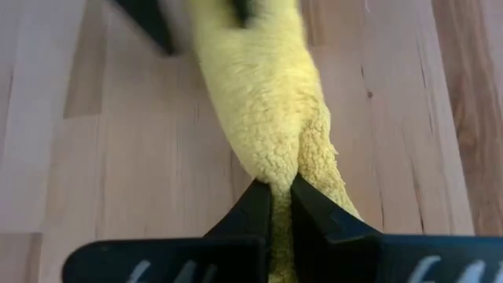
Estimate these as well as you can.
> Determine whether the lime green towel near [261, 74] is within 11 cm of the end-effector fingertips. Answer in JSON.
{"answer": true}
